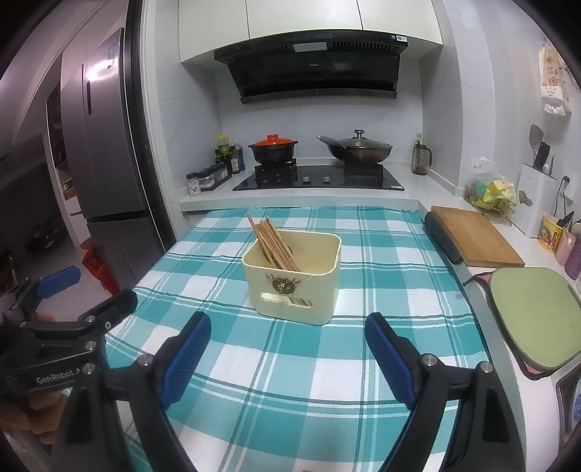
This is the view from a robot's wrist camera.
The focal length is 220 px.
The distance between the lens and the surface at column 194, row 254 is 25.4 in.
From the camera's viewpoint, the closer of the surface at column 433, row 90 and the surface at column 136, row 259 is the surface at column 433, row 90.
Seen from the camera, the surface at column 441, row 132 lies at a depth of 30.6 in.
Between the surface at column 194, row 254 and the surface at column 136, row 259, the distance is 32.7 in.
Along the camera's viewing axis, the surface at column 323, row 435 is 8.8 in out.
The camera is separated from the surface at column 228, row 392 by 11.4 in.
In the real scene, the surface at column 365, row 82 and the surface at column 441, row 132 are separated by 18.3 in, point to point.
